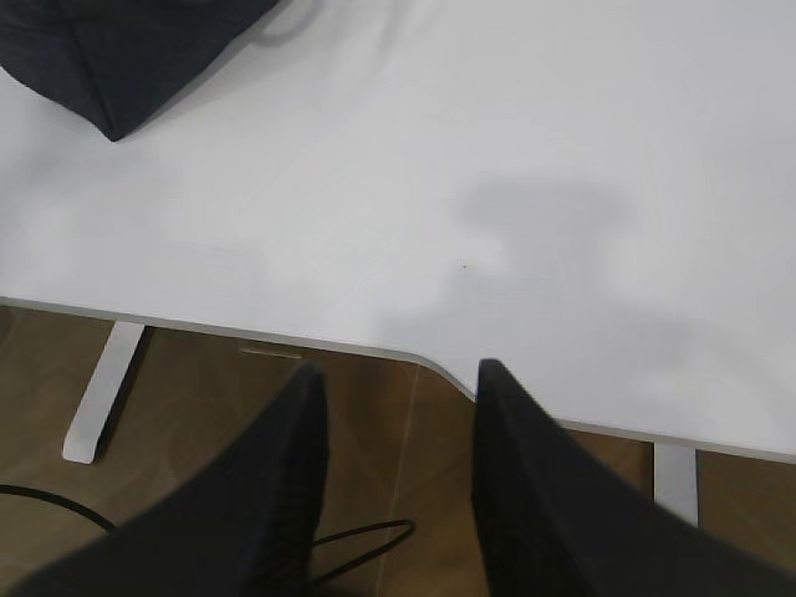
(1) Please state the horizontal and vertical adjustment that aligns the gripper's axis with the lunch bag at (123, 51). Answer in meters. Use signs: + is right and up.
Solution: (-0.170, 0.040)
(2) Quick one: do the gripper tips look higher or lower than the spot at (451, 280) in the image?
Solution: lower
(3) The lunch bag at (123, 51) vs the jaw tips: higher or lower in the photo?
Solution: higher
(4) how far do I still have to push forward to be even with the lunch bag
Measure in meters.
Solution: 0.330
